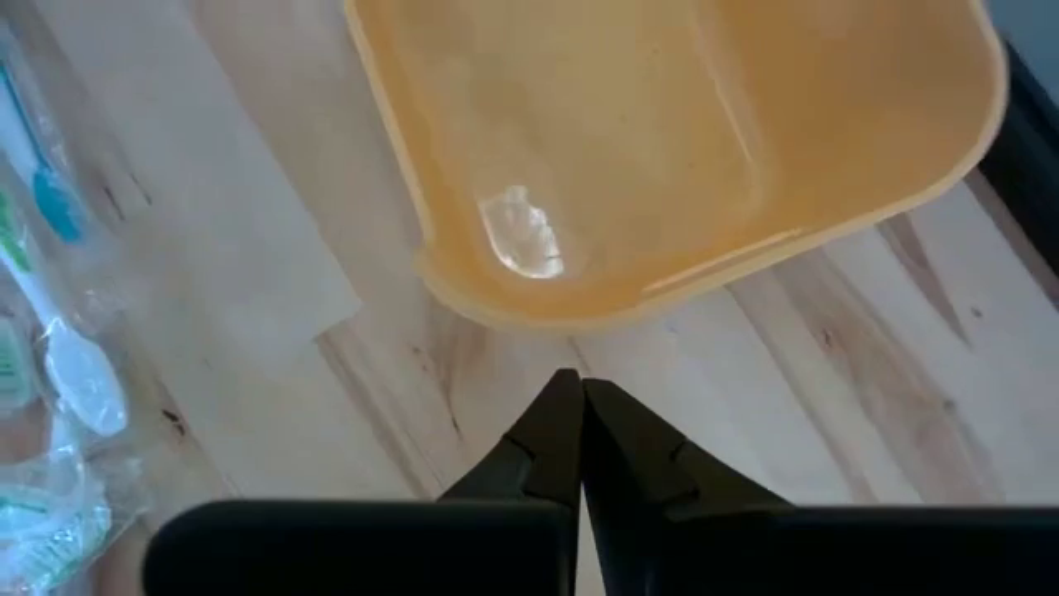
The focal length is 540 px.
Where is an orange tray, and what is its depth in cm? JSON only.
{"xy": [646, 141], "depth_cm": 20.0}
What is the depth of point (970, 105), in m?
0.160
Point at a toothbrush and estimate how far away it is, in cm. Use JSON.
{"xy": [78, 370], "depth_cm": 15.9}
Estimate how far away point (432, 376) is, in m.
0.185
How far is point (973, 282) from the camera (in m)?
0.202
